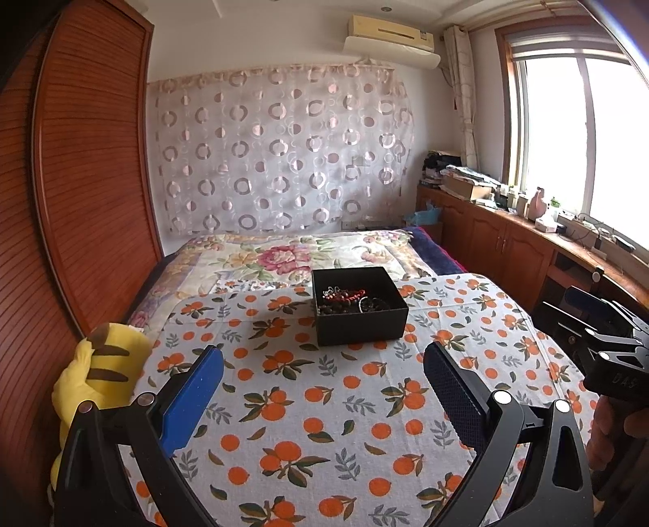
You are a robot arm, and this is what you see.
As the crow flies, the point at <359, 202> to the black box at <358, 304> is 6 feet.
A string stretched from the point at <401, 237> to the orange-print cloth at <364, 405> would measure 4 feet.
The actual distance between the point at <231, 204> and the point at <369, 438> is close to 7 feet.
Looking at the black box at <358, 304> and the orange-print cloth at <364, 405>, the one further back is the black box.
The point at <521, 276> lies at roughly 4 feet from the camera.
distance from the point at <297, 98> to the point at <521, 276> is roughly 7 feet
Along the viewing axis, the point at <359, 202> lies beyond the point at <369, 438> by 6 feet.
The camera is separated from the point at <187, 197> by 6 feet.
